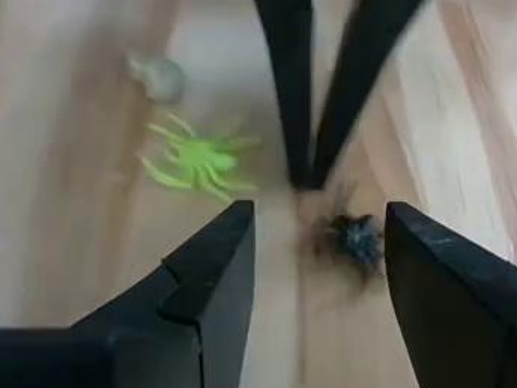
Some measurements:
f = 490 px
What's the distance from the claw tips to the yellow-green spider?

That's about 5.2cm.

